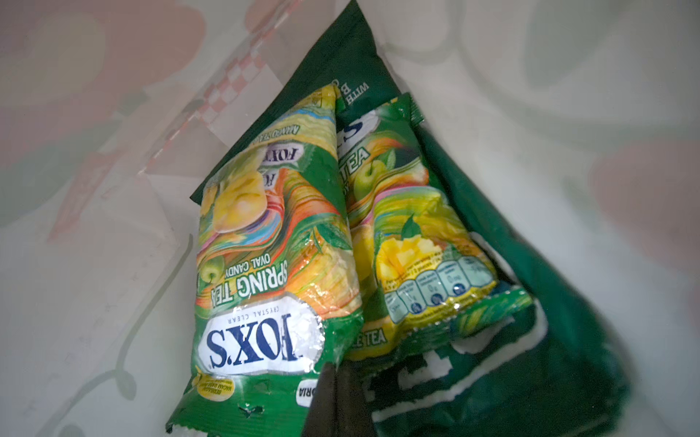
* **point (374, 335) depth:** 12 cm
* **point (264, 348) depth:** 12 cm
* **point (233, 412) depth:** 12 cm
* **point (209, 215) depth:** 15 cm
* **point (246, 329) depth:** 12 cm
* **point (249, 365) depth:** 12 cm
